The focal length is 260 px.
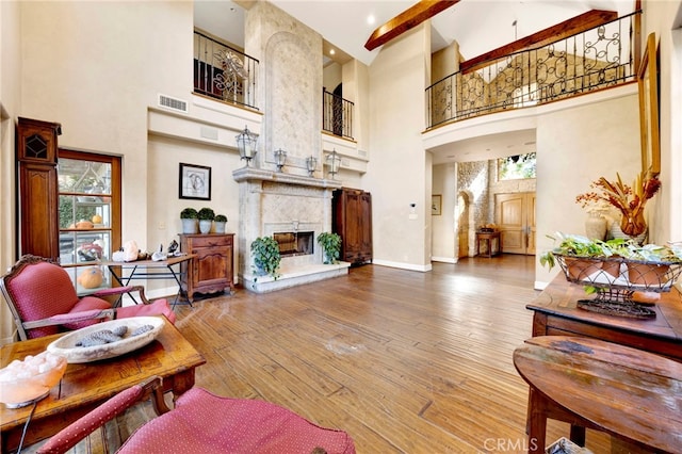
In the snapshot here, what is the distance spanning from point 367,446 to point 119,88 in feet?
16.2

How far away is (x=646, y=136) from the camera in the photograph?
283 cm

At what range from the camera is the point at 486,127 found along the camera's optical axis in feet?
16.5

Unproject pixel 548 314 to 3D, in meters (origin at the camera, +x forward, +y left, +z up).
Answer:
(1.31, -1.05, -0.45)

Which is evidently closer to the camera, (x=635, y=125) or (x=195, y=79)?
(x=635, y=125)

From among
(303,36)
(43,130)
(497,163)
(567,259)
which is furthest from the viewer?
(497,163)

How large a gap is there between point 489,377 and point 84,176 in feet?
17.1

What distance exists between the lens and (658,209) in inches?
94.5

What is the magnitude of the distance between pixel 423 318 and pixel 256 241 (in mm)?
3009

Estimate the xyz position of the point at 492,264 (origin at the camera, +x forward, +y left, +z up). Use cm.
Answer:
(730, -428, -107)

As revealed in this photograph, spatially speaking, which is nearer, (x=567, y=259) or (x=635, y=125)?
(x=567, y=259)

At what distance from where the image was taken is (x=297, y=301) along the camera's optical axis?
3.99m

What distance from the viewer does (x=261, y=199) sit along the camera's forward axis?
16.3ft

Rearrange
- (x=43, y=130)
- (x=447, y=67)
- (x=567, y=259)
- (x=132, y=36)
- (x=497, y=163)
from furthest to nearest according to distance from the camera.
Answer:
(x=497, y=163) → (x=447, y=67) → (x=132, y=36) → (x=43, y=130) → (x=567, y=259)

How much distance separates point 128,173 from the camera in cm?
364

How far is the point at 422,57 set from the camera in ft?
20.4

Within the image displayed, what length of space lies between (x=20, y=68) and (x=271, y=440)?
4.61 m

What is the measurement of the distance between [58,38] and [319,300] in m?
4.70

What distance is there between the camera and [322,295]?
428cm

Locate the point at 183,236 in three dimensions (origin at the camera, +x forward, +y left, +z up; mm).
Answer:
(4055, 2457, -142)

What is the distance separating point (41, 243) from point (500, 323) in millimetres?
4940

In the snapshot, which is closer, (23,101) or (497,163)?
(23,101)

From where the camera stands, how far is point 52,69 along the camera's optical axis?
10.2 feet
